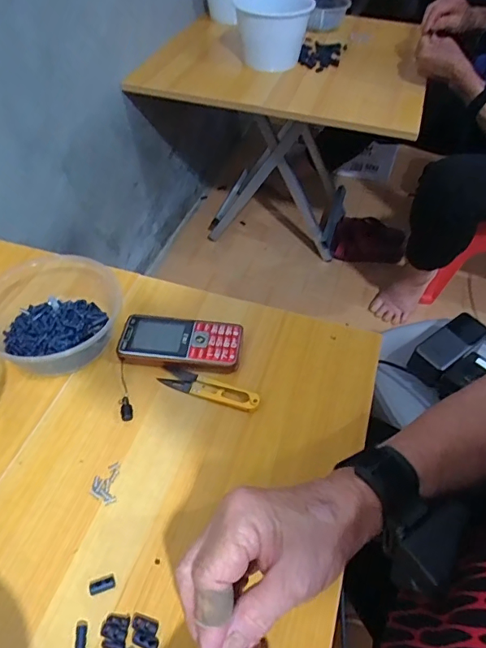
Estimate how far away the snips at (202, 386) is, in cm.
47.0
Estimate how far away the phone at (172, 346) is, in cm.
49.9
